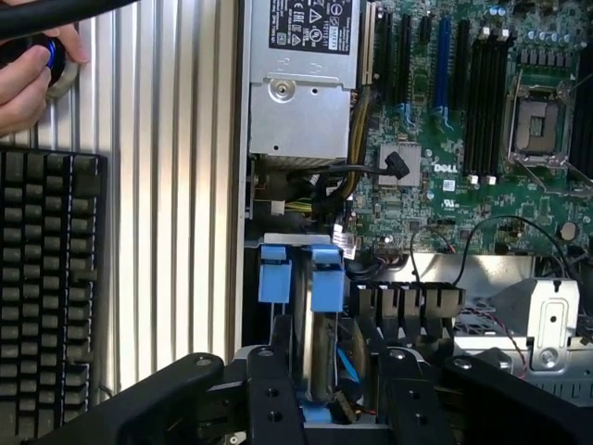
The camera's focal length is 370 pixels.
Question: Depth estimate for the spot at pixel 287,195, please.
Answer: 13.1 inches

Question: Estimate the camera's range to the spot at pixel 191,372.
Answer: 3.7 inches

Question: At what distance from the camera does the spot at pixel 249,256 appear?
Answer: 9.9 inches

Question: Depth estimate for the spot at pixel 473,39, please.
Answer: 14.9 inches

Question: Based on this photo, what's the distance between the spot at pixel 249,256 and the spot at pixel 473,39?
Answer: 13.1 inches

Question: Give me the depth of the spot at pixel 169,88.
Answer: 15.0 inches

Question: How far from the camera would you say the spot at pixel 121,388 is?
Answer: 16.1 inches

